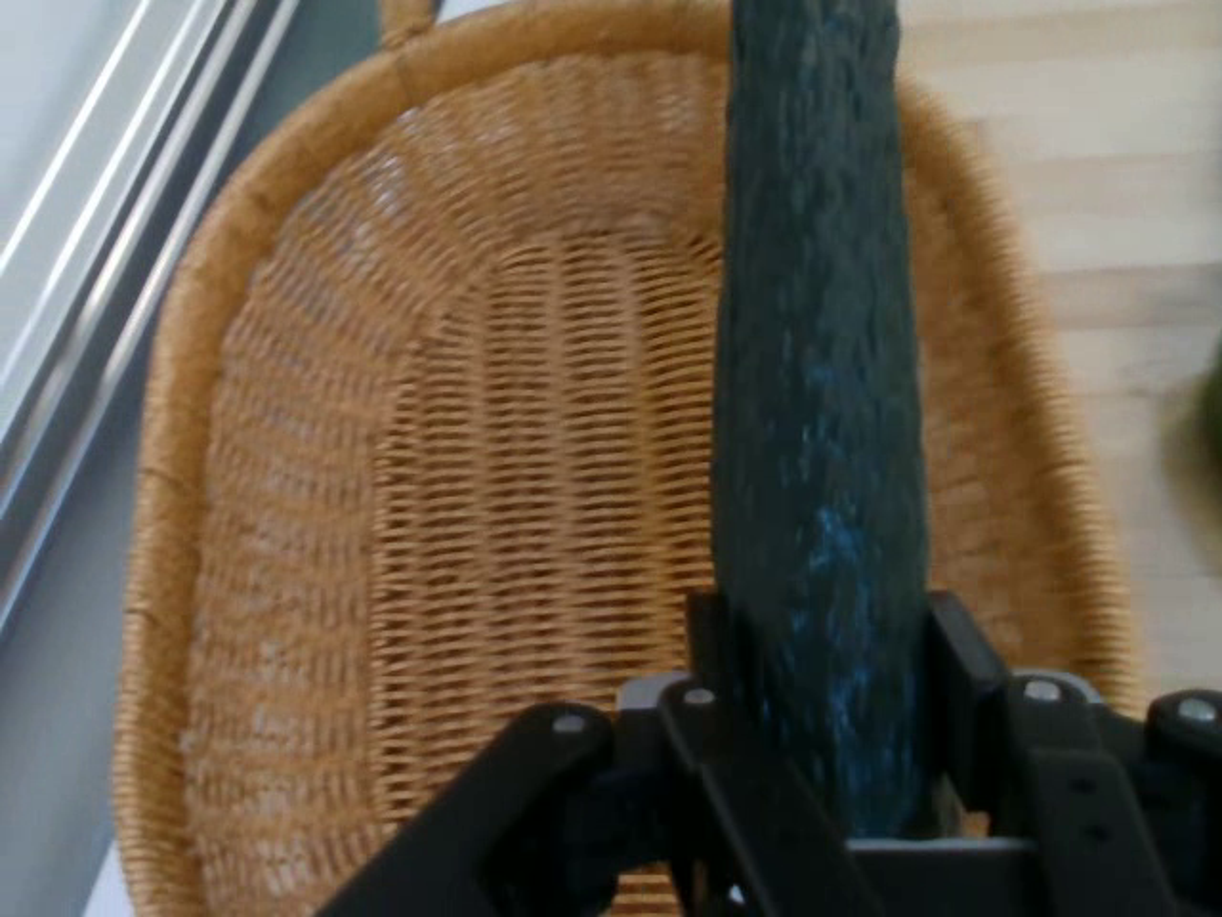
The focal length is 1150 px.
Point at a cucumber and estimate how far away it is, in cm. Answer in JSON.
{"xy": [821, 543], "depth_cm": 15.6}
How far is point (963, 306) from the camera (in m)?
0.345
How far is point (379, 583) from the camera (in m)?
0.394
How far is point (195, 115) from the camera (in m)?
0.538
